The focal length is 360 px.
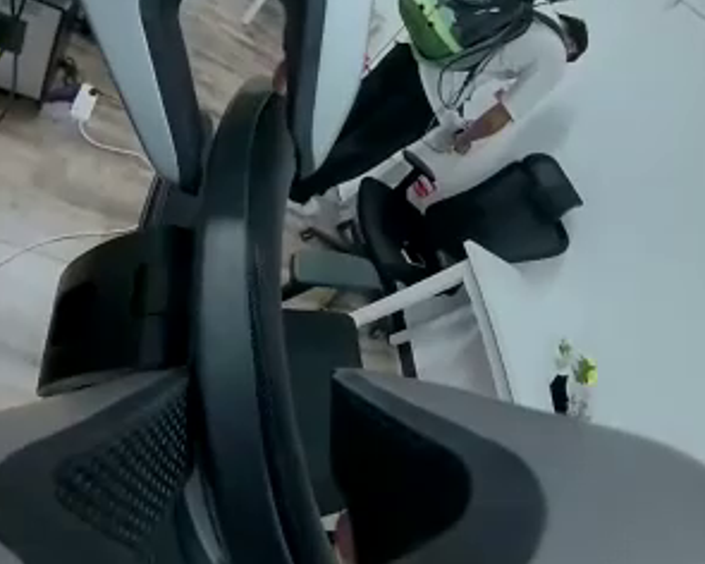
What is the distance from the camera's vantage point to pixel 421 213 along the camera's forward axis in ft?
7.275

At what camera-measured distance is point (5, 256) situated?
0.869 metres

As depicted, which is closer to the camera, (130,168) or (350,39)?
(350,39)

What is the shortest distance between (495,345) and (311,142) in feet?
4.387

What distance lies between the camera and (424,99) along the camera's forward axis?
1456 mm

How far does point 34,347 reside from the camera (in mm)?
898

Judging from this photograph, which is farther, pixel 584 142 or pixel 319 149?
pixel 584 142

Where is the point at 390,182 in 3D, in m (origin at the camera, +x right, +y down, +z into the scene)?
(0.249, -0.596, 2.214)

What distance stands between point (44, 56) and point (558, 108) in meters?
2.563

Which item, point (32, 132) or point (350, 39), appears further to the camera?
point (32, 132)

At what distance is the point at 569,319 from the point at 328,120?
6.436 feet

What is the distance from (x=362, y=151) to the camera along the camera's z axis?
1.721m

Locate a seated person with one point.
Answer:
[471,77]

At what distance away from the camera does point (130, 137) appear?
1.382m

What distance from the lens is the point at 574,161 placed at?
1827mm

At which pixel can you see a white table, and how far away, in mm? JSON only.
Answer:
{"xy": [503, 316], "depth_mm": 1387}

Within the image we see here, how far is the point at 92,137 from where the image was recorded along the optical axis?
1.219m

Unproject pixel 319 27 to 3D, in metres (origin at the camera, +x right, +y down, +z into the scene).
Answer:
(-0.008, -0.093, 0.113)

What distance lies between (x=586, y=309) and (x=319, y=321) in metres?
1.337
